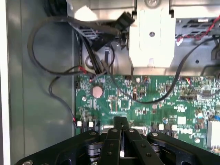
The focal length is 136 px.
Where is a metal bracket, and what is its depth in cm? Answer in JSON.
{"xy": [152, 38], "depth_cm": 14.8}
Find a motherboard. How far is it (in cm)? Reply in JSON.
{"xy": [154, 98], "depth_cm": 23.3}
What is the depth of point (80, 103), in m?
0.25
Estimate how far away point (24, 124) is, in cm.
12.6
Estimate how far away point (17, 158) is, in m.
0.12
